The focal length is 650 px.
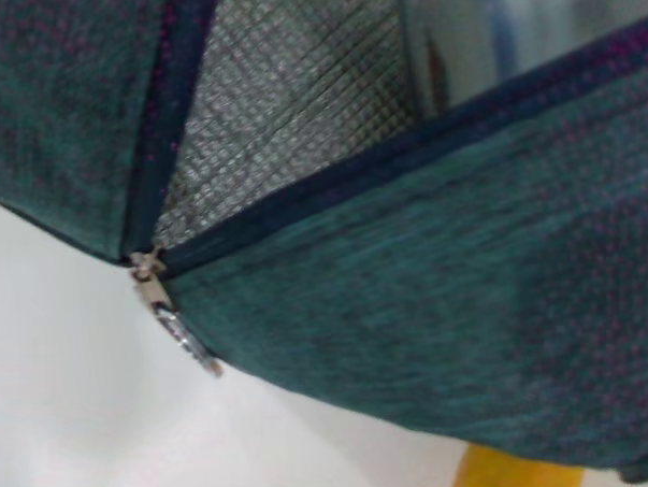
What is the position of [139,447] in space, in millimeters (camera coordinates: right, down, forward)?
(-73, 81, 261)

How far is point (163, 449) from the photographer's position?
258 millimetres

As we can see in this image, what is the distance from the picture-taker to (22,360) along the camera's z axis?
0.281 m

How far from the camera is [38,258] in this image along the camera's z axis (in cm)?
29.2

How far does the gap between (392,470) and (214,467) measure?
0.224 ft

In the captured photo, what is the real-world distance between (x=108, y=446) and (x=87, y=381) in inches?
1.11

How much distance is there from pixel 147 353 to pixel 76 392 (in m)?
0.033

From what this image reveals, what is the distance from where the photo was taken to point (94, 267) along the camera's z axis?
285mm

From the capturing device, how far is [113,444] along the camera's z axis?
0.862 ft

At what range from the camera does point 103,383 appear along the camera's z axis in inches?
10.65

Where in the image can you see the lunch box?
(492, 26)

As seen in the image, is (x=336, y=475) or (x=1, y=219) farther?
(x=1, y=219)

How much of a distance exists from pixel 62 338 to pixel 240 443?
0.298 feet

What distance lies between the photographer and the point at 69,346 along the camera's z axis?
0.278 meters

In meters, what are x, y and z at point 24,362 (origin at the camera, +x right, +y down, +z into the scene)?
(-0.126, 0.050, 0.280)

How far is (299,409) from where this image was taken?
25.4 centimetres
